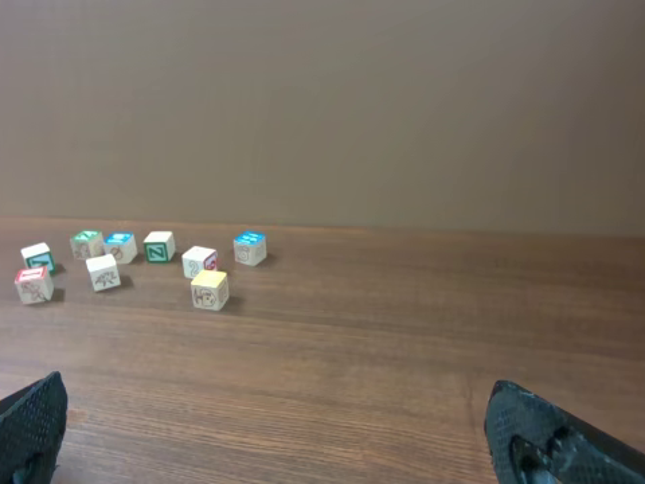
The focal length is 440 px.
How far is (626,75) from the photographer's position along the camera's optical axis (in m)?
0.527

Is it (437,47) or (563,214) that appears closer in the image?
(437,47)

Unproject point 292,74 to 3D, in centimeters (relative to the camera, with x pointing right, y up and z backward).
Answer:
(-4.0, 21.4, -55.5)

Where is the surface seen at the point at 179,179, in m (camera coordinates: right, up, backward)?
(-0.214, 0.094, -0.633)

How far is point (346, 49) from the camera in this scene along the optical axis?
1.761 ft

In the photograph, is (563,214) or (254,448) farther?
(563,214)

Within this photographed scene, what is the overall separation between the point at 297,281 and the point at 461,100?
300mm

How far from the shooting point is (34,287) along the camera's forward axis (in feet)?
1.476

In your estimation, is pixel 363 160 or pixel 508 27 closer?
pixel 508 27

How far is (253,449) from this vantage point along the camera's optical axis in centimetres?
29.9

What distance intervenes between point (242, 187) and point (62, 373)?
35.1cm

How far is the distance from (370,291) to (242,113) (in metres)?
0.295

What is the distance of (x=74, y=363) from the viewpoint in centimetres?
37.1

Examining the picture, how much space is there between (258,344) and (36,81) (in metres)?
0.515

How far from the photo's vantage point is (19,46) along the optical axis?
56.6cm

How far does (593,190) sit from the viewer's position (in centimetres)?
58.8

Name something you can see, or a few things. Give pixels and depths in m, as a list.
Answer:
- plain wall [281,108]: 0.575 m

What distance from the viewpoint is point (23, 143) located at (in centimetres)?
62.9
